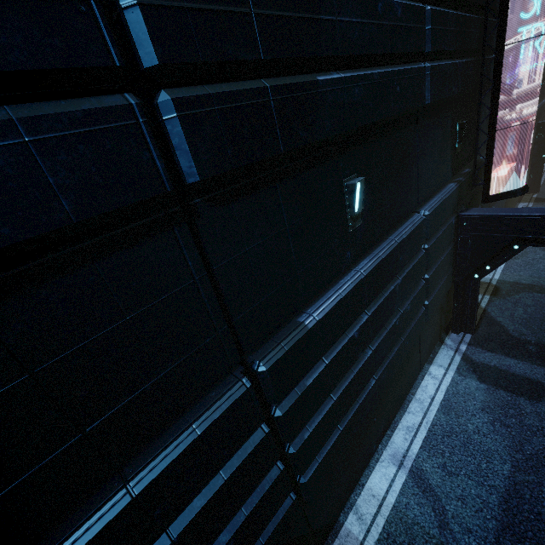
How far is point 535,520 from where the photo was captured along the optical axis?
587 centimetres

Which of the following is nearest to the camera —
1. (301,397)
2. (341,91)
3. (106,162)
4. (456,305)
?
(106,162)

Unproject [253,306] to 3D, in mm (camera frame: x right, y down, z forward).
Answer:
(-253, 444, 3598)

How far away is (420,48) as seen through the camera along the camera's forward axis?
17.0 feet

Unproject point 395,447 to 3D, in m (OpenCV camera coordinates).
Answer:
(3.51, 4.99, 7.77)

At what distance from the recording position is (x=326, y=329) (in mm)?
4527

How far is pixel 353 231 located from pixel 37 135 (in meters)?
4.44

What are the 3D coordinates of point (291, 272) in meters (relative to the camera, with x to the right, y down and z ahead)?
(0.28, 0.01, 4.02)

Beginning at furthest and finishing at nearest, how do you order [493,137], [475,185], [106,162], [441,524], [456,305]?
1. [456,305]
2. [475,185]
3. [493,137]
4. [441,524]
5. [106,162]

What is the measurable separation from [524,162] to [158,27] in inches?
945

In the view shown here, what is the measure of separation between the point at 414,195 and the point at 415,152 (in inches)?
38.1

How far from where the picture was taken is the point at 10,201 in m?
1.73

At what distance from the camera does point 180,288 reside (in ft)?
9.33

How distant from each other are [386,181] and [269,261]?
11.4 ft

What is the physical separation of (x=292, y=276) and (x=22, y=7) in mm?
3423

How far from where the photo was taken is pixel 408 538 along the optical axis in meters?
6.10

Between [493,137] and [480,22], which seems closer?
[480,22]

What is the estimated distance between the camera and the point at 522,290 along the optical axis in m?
12.0

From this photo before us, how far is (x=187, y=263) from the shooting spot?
286 centimetres

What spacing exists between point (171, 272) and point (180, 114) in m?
1.44

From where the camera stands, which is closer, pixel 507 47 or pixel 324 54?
pixel 324 54

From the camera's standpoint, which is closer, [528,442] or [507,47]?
[528,442]

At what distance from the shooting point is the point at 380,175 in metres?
5.36
